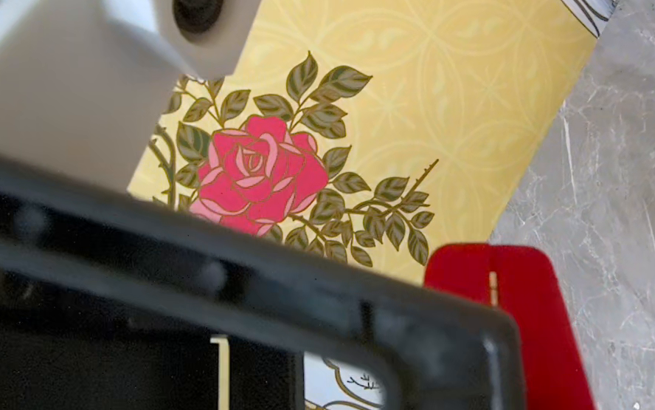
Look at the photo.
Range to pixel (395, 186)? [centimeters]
Roughly 58.0 cm

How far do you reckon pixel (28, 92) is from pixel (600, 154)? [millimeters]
Roughly 453 mm

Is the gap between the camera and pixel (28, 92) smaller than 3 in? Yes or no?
No

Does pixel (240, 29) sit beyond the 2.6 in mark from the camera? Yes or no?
Yes

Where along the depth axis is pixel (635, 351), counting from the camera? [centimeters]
Roughly 29.6 cm

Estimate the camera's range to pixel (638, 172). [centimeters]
Roughly 37.9 cm

